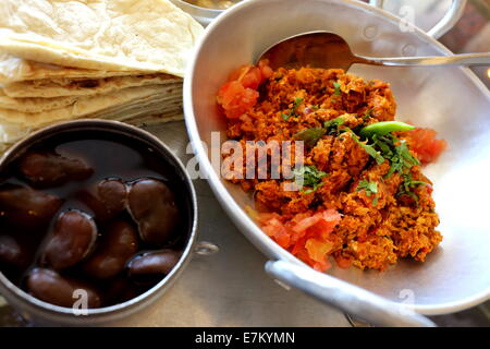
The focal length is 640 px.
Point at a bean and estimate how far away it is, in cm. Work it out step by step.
Position in the image: (52, 169)
Endpoints: (19, 166), (93, 171)
Span in the image = sqrt((93 - 19)^2 + (171 - 166)^2) = 74 px
True span ≈ 3.0 cm
Distance from the camera = focal length * true span / span in the image = 640 * 3.0 / 74 = 25.9 cm
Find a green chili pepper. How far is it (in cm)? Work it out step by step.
Position in the image: (384, 128)
Endpoints: (359, 132), (414, 127)
Span in the image = sqrt((414 - 359)^2 + (132 - 127)^2) = 55 px
True span ≈ 2.6 cm
Distance from the camera = focal length * true span / span in the image = 640 * 2.6 / 55 = 30.3 cm
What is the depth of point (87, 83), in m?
0.286
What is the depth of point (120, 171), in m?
0.268
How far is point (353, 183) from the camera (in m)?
0.306
